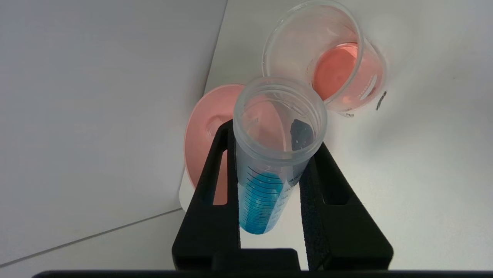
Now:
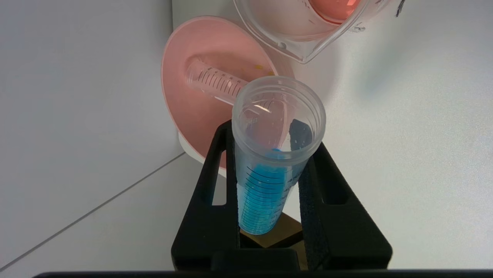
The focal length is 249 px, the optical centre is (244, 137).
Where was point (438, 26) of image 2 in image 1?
[406, 120]
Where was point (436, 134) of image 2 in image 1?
[412, 208]
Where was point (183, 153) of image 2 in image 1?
[179, 208]
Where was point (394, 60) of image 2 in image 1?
[376, 141]
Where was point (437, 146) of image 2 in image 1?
[414, 220]
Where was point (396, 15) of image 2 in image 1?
[376, 109]
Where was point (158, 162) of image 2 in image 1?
[153, 211]
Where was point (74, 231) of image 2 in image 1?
[49, 260]
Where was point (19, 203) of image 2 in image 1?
[21, 209]
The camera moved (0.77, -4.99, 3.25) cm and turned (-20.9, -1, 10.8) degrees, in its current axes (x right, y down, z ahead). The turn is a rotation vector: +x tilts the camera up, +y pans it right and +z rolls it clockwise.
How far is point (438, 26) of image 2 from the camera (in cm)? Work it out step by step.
Same point in image 1: (406, 120)
Lens distortion: small
With the camera's turn undone = (406, 120) rotated by (20.9, 1, -10.8) degrees = (417, -15)
Parallax in y = -15 − 26 = -41 px
Pixels from centre = -15 − 137 = -152 px
Depth = (focal length × move down − pixels from centre × move ahead) / parallax = (249 × (-4.99) − (-152) × 3.25) / (-41) = (-1242.51 − (-494)) / (-41) = -748.51 / (-41) = 18.3 cm
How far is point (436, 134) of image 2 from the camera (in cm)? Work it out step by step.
Same point in image 1: (412, 208)
Lens distortion: small
With the camera's turn undone = (412, 208) rotated by (20.9, 1, -10.8) degrees = (418, 83)
Parallax in y = 83 − 134 = -51 px
Pixels from centre = 83 − 137 = -54 px
Depth = (focal length × move down − pixels from centre × move ahead) / parallax = (249 × (-4.99) − (-54) × 3.25) / (-51) = (-1242.51 − (-175.5)) / (-51) = -1067.01 / (-51) = 20.9 cm
